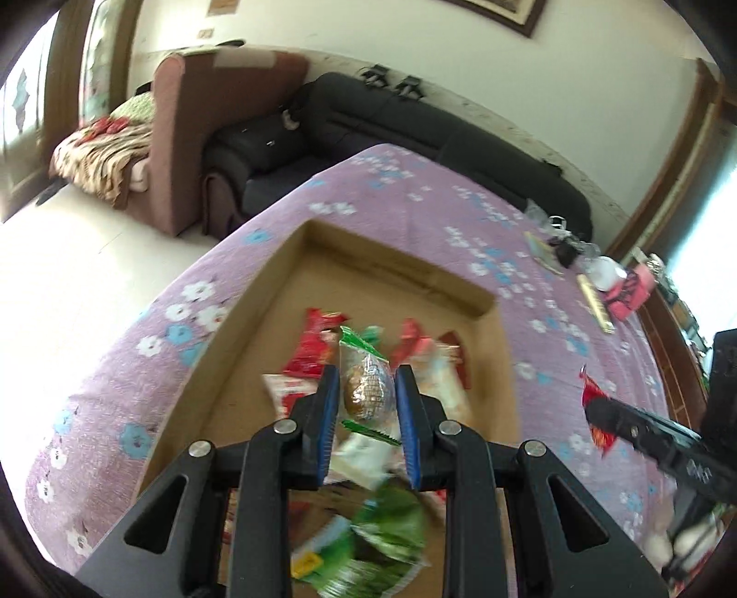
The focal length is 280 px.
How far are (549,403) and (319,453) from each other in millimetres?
275

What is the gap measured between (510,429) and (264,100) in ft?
5.064

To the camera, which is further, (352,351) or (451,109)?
(451,109)

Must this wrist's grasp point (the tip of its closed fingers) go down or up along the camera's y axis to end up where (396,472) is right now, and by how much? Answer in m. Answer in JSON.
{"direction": "down", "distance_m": 0.063}

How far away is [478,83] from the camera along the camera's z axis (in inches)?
43.47

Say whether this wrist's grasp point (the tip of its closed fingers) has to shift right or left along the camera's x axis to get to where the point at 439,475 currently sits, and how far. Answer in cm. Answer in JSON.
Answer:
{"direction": "right", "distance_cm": 1.9}

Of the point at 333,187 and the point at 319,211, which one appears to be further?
the point at 333,187

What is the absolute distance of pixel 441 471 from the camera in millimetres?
62

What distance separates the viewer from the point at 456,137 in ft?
3.890

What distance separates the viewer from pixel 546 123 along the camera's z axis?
112.0 centimetres

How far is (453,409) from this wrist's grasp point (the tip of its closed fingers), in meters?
0.078

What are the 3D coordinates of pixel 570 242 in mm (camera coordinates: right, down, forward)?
(442, -131, 486)

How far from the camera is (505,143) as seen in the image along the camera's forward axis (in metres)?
1.213

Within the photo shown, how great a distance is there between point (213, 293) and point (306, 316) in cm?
7.4

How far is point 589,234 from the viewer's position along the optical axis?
4.085 ft

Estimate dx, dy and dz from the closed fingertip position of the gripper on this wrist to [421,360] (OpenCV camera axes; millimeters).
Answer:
(36, 2, 46)

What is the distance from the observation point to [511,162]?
1199mm

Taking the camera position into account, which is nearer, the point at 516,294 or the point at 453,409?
the point at 453,409

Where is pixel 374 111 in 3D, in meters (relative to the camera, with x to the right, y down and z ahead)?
(0.041, -0.951, 1.173)

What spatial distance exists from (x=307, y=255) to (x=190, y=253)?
1169mm

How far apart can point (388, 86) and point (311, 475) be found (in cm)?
168.6

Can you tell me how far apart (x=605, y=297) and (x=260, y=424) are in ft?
2.345

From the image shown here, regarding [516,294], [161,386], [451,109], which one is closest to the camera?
[161,386]

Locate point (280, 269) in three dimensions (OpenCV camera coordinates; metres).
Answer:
(-0.066, -0.026, 0.212)

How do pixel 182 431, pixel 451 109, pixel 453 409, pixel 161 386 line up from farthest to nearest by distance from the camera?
pixel 451 109 > pixel 453 409 > pixel 161 386 > pixel 182 431

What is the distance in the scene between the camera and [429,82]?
1.180 meters

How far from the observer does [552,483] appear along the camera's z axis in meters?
0.049
